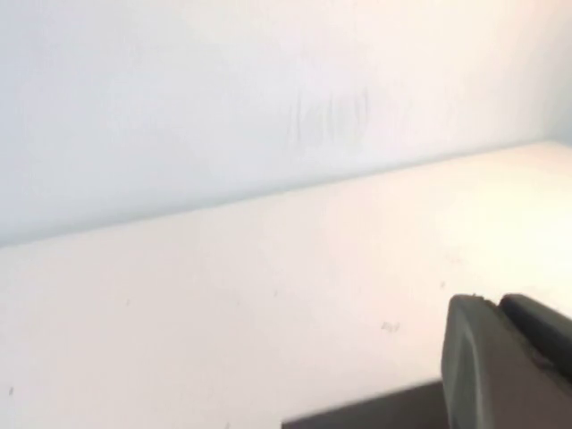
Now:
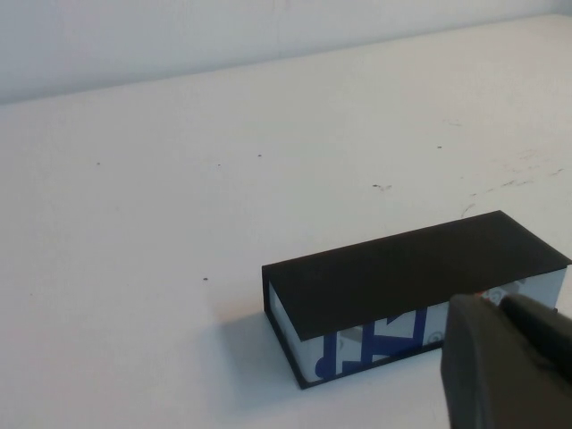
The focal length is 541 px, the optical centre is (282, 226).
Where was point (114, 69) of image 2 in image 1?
[140, 206]
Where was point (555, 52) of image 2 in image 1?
[544, 181]
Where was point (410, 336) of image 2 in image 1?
out of view
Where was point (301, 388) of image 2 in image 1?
out of view
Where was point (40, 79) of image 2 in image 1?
[72, 218]
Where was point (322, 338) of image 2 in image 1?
out of view
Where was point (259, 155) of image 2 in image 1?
[271, 294]
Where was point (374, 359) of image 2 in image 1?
out of view
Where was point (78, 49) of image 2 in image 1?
[108, 191]
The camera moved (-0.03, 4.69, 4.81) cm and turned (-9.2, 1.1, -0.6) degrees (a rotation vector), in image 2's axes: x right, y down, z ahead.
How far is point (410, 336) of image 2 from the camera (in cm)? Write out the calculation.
Match in image 1: out of view, so can't triangulate
Depth ≈ 30.1 cm
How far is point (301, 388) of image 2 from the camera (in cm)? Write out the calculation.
Match in image 1: out of view, so can't triangulate
Depth ≈ 29.1 cm
